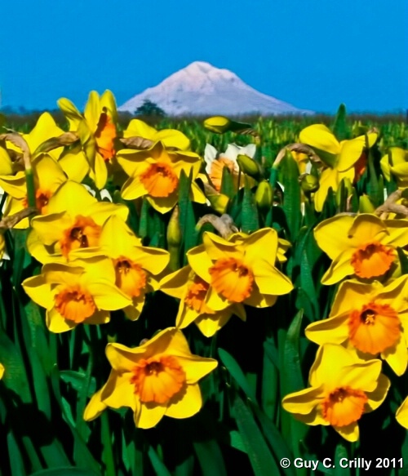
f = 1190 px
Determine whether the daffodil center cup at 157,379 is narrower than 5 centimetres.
Yes
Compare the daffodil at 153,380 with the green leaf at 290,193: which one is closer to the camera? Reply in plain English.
In the depth comparison of the daffodil at 153,380 and the green leaf at 290,193, the closer one is the daffodil.
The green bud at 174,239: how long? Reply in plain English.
The real-world length of the green bud at 174,239 comes to approximately 5.3 centimetres.
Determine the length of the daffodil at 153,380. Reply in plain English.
At full length, the daffodil at 153,380 measures close to 9.9 centimetres.
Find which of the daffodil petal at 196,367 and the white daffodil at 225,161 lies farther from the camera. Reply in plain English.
Between the daffodil petal at 196,367 and the white daffodil at 225,161, the one lying at greater depth is the white daffodil.
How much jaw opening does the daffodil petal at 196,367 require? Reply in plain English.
From the image, the width of the daffodil petal at 196,367 is estimated at 2.5 centimetres.
